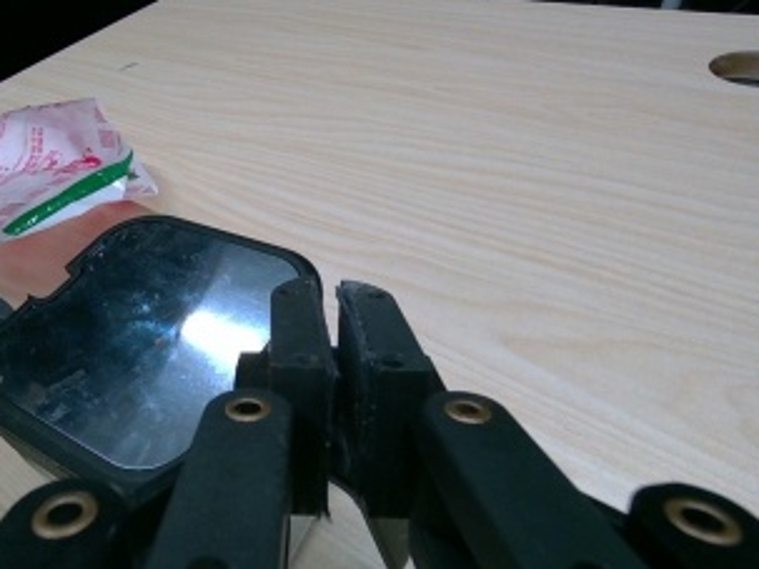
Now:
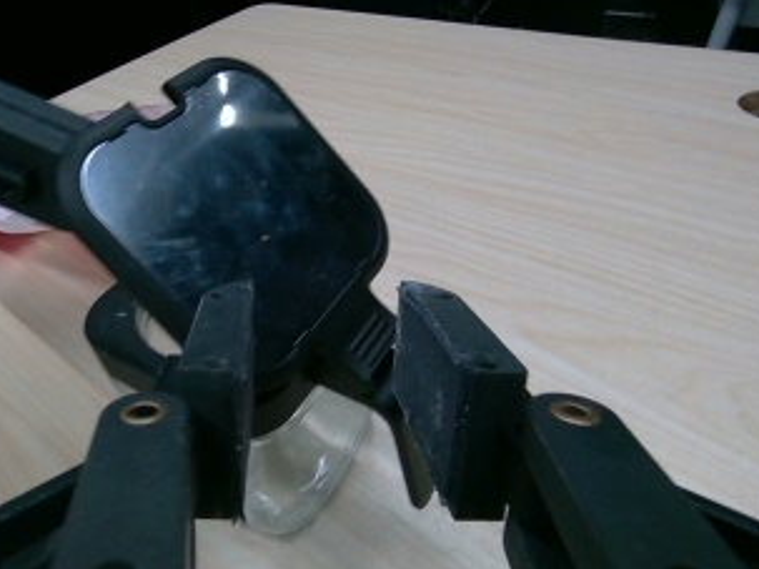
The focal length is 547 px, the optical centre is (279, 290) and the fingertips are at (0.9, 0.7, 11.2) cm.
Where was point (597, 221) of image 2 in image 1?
[572, 206]
